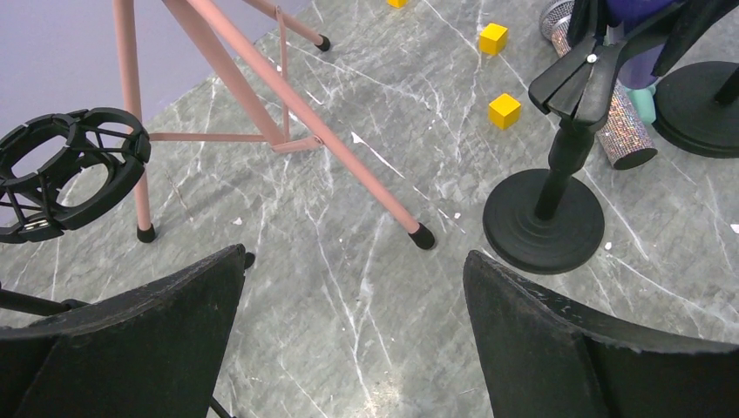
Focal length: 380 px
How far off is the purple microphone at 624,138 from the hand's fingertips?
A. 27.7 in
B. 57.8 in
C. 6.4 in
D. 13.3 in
D
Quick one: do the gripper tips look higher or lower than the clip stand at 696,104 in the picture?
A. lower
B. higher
A
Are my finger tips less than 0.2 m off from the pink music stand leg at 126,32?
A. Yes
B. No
B
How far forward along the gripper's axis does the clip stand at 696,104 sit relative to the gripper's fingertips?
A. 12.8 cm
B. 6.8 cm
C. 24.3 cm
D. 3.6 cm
C
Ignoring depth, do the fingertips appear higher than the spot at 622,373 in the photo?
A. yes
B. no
A
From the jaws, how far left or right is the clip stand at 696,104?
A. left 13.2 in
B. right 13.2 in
B
